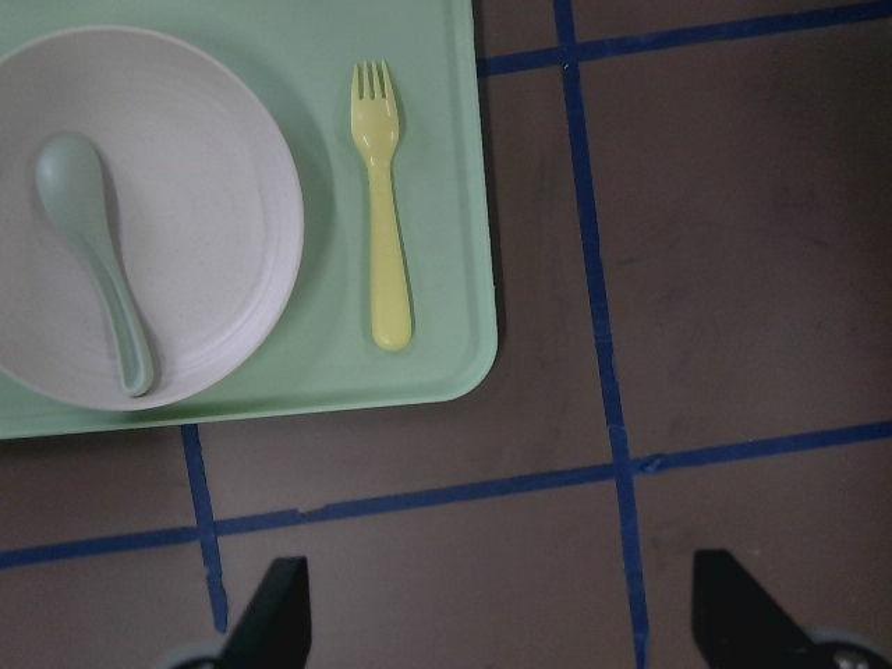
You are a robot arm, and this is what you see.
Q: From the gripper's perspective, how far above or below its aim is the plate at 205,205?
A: up by 10.9cm
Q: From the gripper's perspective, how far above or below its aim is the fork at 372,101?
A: up by 16.5cm
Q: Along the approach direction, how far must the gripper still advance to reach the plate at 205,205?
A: around 20.9cm
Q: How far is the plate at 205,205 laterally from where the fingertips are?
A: left by 14.9cm
